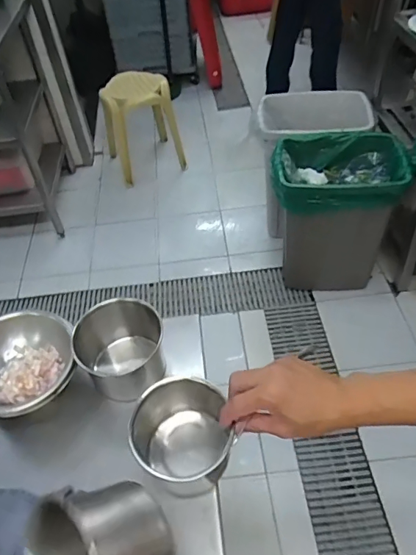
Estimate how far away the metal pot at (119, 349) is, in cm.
64.1
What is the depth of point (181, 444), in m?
0.49
